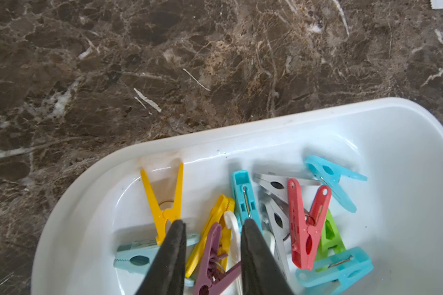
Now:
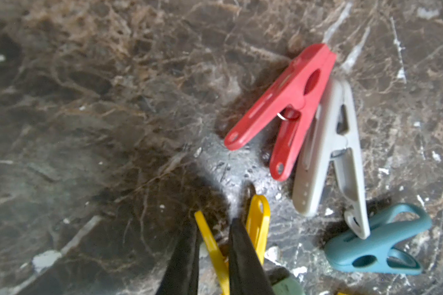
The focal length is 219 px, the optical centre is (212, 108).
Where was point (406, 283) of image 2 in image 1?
out of view
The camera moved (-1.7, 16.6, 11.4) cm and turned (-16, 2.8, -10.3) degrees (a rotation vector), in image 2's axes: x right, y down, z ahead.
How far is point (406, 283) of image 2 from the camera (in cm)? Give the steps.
Match in image 1: out of view, so can't triangulate
Depth by eye ≈ 14.6 cm
